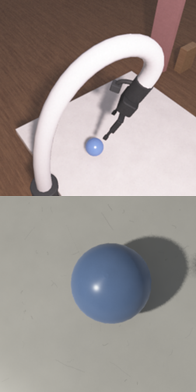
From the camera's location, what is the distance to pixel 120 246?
25.4cm

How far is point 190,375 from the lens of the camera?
0.282 metres

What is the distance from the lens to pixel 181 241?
0.300 m

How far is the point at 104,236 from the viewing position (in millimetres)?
312

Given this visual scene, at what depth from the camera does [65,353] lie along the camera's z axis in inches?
11.87

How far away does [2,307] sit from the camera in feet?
1.039

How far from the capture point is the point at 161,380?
28.5cm

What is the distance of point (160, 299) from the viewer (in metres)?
0.295

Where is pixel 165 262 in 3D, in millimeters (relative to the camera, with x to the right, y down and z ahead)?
(63, -29, 299)

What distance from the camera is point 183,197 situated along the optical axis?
30.5 centimetres
